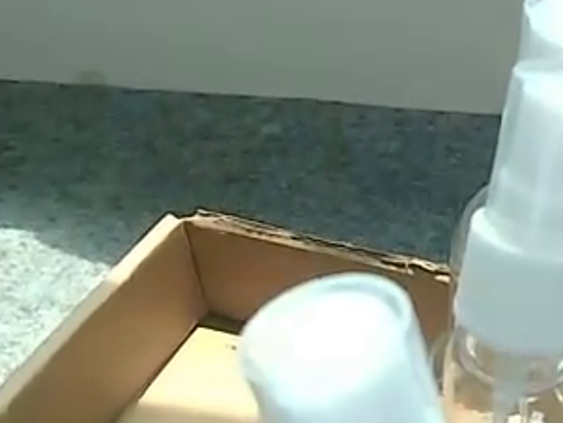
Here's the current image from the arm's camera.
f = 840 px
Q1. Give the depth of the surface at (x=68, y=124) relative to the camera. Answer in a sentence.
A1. Along the camera's viewing axis, the surface at (x=68, y=124) is 40.7 centimeters out.

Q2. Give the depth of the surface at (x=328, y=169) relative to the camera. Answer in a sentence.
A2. Along the camera's viewing axis, the surface at (x=328, y=169) is 36.5 centimeters out.

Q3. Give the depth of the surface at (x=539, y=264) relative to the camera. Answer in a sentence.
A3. Along the camera's viewing axis, the surface at (x=539, y=264) is 12.0 centimeters out.

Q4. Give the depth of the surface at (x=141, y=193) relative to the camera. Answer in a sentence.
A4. Along the camera's viewing axis, the surface at (x=141, y=193) is 36.0 centimeters out.

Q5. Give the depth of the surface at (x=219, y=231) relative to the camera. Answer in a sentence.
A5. Along the camera's viewing axis, the surface at (x=219, y=231) is 27.5 centimeters out.

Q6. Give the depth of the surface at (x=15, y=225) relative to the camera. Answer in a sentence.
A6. Along the camera's viewing axis, the surface at (x=15, y=225) is 34.9 centimeters out.

